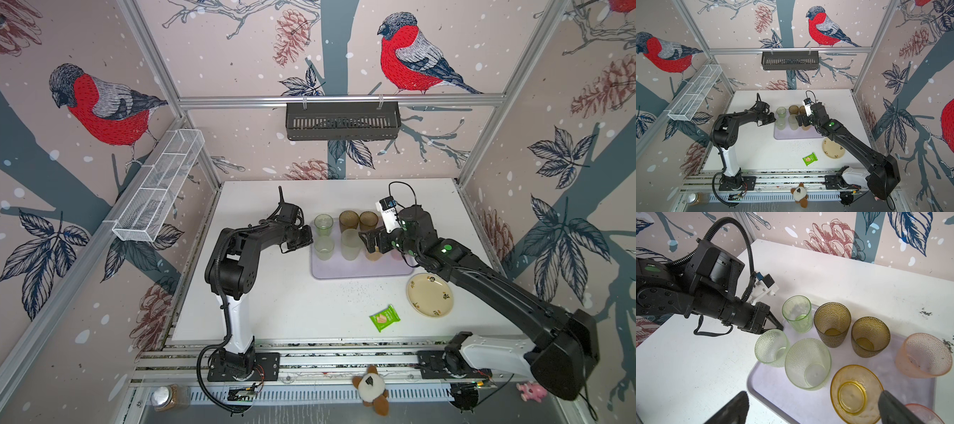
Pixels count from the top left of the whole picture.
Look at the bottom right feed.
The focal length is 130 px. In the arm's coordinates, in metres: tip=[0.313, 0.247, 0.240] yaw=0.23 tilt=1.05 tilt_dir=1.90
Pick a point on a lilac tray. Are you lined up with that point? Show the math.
Lilac tray: at (789, 399)
Where the gripper would land if lowered vertically: (829, 408)
Error right in the image ≈ -0.089 m
Error up in the image ≈ 0.016 m
Image right, in the arm's axes = (cos(yaw), sin(yaw)) = (cos(0.23), sin(0.23)) = (0.974, 0.228)
Image up, in the arm's axes = (-sin(yaw), cos(yaw)) = (-0.228, 0.974)
Move = error right × image right + error up × image up = -0.089 × (0.974, 0.228) + 0.016 × (-0.228, 0.974) = (-0.090, -0.005) m
Goal = tip + move = (0.313, 0.247) + (-0.090, -0.005) = (0.223, 0.242) m
Distance to move = √((-0.090)² + (-0.005)²) = 0.090 m
Lined up (within 0.02 m)? 0.090 ≥ 0.02, so no
